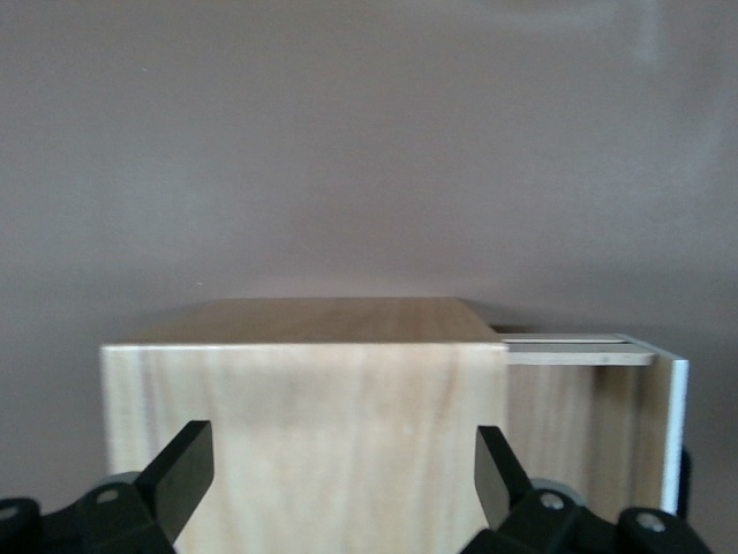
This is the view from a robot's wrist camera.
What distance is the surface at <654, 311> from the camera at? Close to 48 centimeters.
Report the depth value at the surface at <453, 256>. Looks like 48 centimeters.
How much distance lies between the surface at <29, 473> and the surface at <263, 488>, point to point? About 42 centimeters, straight-line.
